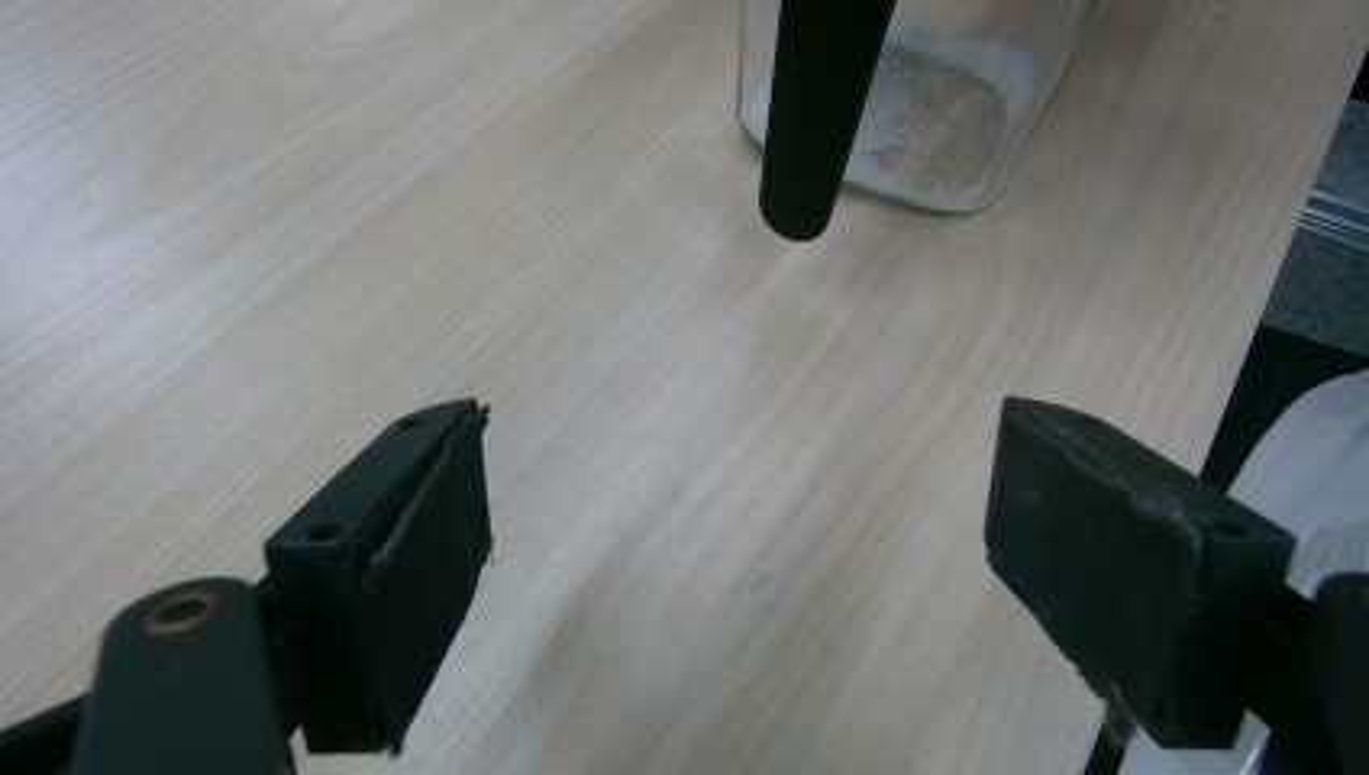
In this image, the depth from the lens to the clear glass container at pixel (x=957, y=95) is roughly 20cm.
